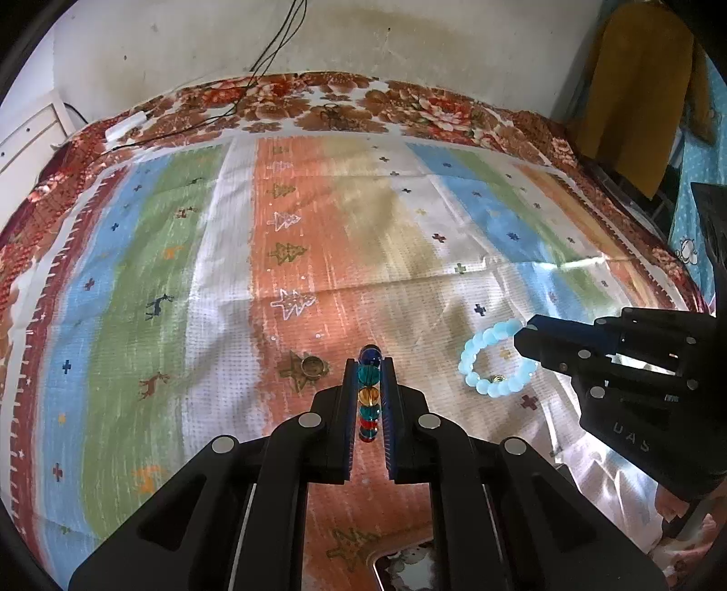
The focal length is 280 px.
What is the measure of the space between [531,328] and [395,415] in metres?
0.106

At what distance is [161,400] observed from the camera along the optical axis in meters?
0.172

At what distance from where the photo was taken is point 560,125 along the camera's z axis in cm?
80.9

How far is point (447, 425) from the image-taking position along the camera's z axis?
2.94 inches

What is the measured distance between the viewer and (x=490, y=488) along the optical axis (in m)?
0.061

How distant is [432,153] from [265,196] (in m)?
0.387

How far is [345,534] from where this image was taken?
0.474ft

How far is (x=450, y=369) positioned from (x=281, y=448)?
205mm

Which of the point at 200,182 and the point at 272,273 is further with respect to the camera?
the point at 200,182

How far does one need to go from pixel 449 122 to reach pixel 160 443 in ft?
3.109

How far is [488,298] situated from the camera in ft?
0.995

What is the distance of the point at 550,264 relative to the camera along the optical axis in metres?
0.369

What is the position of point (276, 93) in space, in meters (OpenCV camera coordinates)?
(-0.268, -0.603, 0.618)

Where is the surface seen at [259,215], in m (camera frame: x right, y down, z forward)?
(-0.140, -0.109, 0.330)

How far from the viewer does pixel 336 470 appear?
0.065m

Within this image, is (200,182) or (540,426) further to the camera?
(200,182)

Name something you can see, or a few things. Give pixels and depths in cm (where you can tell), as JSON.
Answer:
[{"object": "small brass ring", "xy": [314, 366]}, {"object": "pale-blue frosted-bead bracelet", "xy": [493, 359]}, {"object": "striped cloth", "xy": [136, 282], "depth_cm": 23.4}]

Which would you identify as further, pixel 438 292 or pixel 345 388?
pixel 438 292
